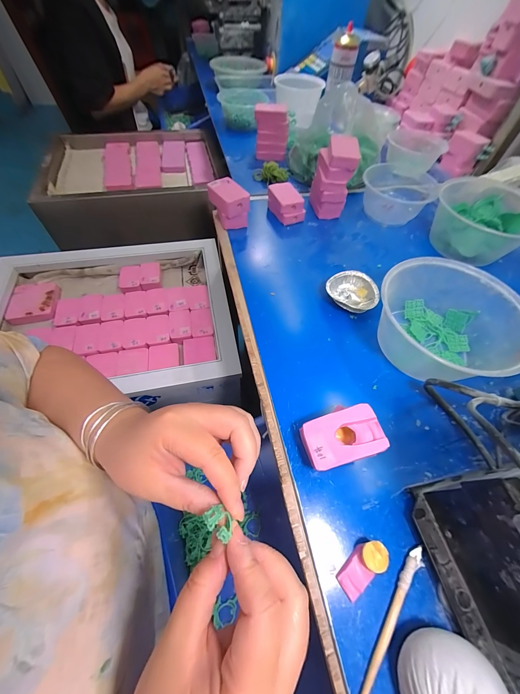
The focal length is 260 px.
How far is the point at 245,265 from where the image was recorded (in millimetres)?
424

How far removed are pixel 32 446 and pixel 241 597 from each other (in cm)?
18.2

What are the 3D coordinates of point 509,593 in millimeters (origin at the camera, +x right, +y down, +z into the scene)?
(168, 165, 175)

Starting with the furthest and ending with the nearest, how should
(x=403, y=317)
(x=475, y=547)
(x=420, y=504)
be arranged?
(x=403, y=317) → (x=420, y=504) → (x=475, y=547)

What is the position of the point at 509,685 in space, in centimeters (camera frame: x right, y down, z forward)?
(17.5, 23.7, 18.3)

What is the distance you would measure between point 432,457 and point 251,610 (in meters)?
0.243

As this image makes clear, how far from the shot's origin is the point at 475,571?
20.0 centimetres

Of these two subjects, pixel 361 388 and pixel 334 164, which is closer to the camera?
pixel 361 388

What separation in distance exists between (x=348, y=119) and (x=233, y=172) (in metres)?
0.261

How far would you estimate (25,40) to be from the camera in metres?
0.728

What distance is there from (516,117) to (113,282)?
93.8cm

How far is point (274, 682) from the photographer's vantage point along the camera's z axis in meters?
0.121

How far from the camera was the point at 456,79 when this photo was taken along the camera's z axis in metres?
0.613

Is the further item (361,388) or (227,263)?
(227,263)

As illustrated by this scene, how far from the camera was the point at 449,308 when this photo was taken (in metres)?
0.363

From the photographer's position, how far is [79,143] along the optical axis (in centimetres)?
84.2

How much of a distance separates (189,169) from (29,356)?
802 millimetres

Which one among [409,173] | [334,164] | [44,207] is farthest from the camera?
[44,207]

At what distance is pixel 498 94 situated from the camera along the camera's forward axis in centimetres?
55.4

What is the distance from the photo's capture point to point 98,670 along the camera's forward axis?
0.515 feet

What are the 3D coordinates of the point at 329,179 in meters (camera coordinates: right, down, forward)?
(0.117, -0.279, 0.436)

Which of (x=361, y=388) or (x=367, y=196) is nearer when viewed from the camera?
(x=361, y=388)

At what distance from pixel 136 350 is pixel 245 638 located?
1.626 ft
